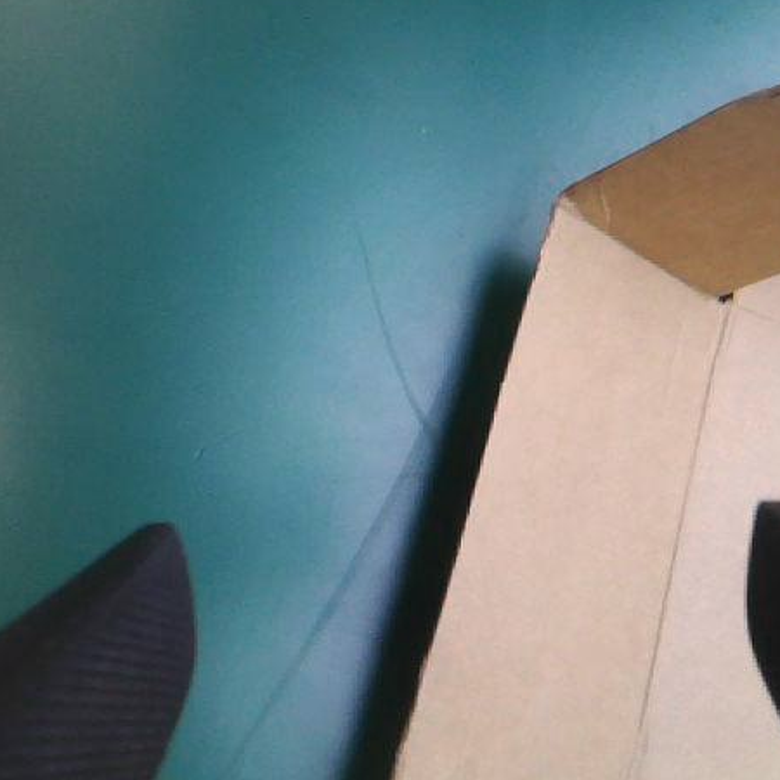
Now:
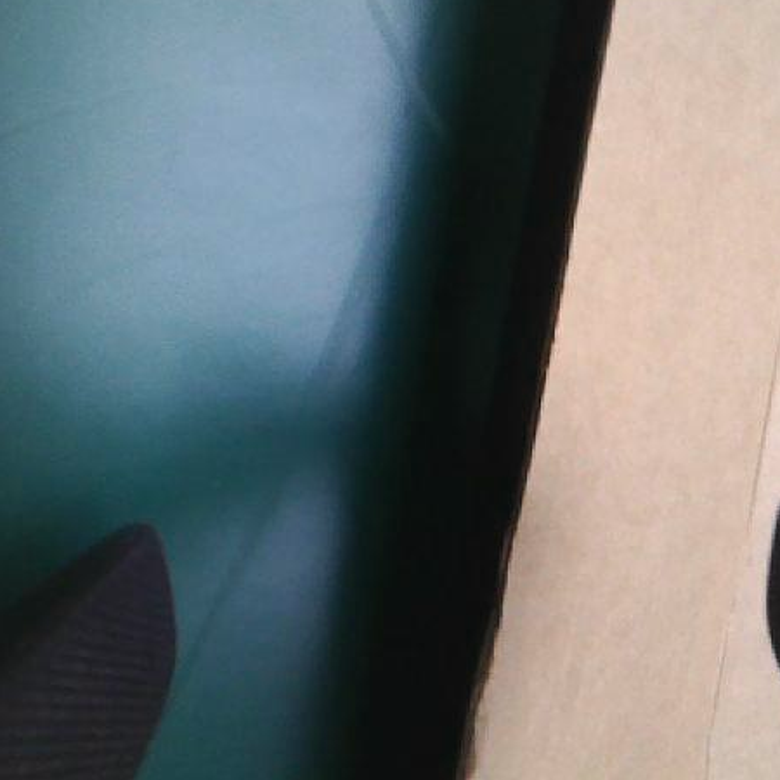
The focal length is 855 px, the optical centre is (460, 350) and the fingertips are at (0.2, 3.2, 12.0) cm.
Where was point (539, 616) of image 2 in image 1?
[444, 725]
